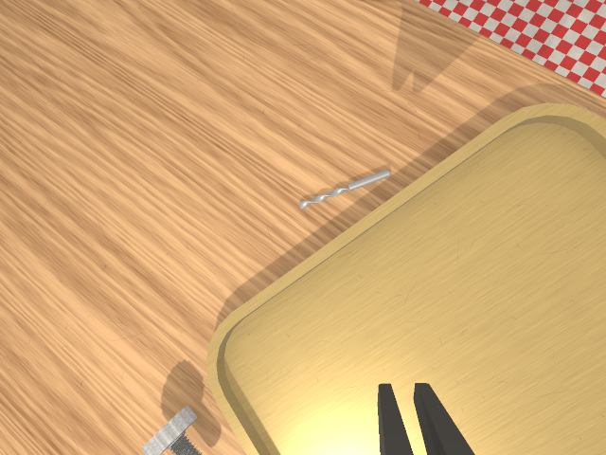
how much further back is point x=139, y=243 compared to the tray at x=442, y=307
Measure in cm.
5.0 cm
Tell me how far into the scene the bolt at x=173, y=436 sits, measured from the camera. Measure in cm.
23.7 cm
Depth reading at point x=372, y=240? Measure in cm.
25.1 cm
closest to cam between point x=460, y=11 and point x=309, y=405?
point x=309, y=405
